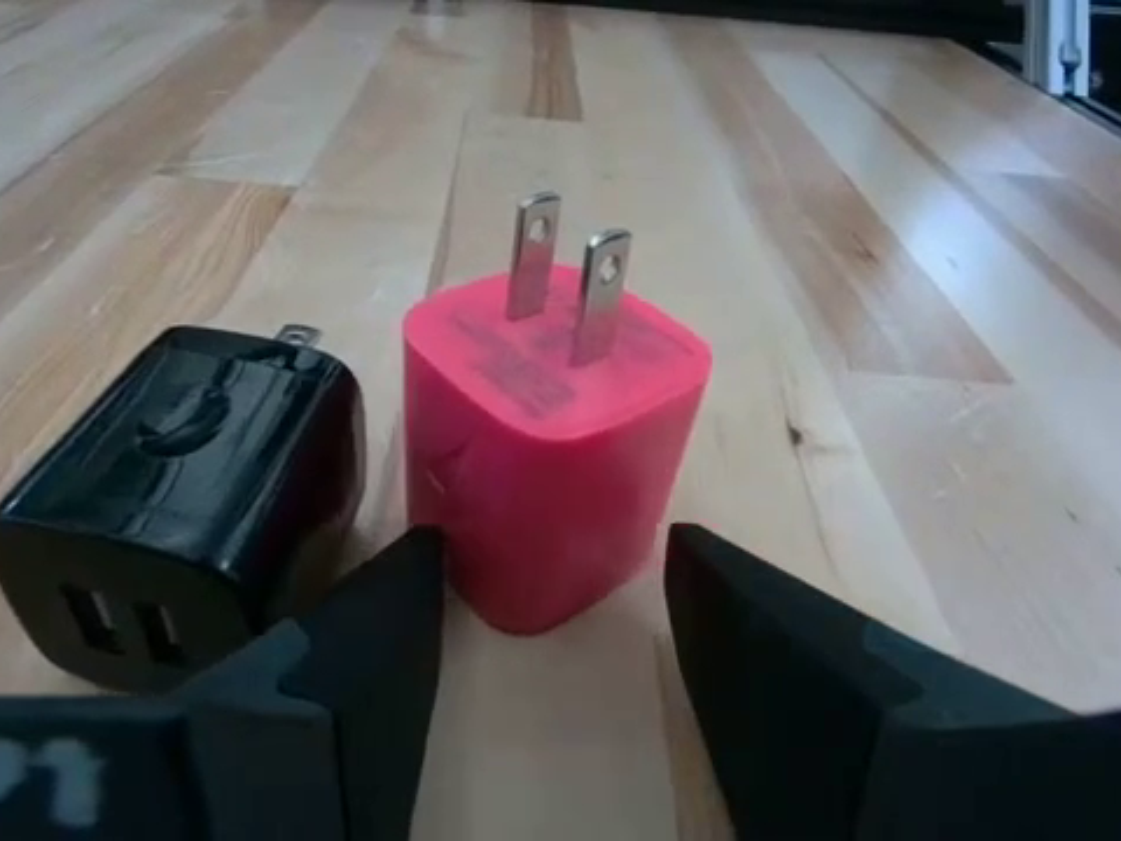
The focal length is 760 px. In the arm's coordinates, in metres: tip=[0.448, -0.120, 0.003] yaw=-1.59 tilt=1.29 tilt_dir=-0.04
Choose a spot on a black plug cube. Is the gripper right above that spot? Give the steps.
Black plug cube: at (185, 505)
Going straight down, the gripper lands at: (562, 559)
Offset right in the image: about -0.045 m
Offset up in the image: about -0.017 m, ignoring height (the point only appears above the landing spot because of the viewpoint)
Image right, in the arm's axes = (cos(yaw), sin(yaw)) = (cos(-1.59), sin(-1.59)) = (-0.019, -1.000)
Image up, in the arm's axes = (-sin(yaw), cos(yaw)) = (1.000, -0.019)
Move = offset right * image right + offset up * image up = -0.045 * (-0.019, -1.000) + (-0.017) * (1.000, -0.019) = (-0.016, 0.045) m
New position = tip + move = (0.448, -0.120) + (-0.016, 0.045) = (0.432, -0.075) m
Length of the move = sqrt((-0.016)^2 + 0.045^2) = 0.048 m
Lined up (within 0.02 m)? 0.048 >= 0.02, so no
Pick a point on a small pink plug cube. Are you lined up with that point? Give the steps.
Small pink plug cube: at (554, 445)
Going straight down, the gripper lands at: (562, 559)
Offset right in the image: about -0.006 m
Offset up in the image: about -0.010 m, ignoring height (the point only appears above the landing spot because of the viewpoint)
Image right, in the arm's axes = (cos(yaw), sin(yaw)) = (cos(-1.59), sin(-1.59)) = (-0.019, -1.000)
Image up, in the arm's axes = (-sin(yaw), cos(yaw)) = (1.000, -0.019)
Move = offset right * image right + offset up * image up = -0.006 * (-0.019, -1.000) + (-0.010) * (1.000, -0.019) = (-0.010, 0.006) m
New position = tip + move = (0.448, -0.120) + (-0.010, 0.006) = (0.438, -0.114) m
Length of the move = sqrt((-0.010)^2 + 0.006^2) = 0.012 m
Lined up (within 0.02 m)? 0.012 < 0.02, so yes
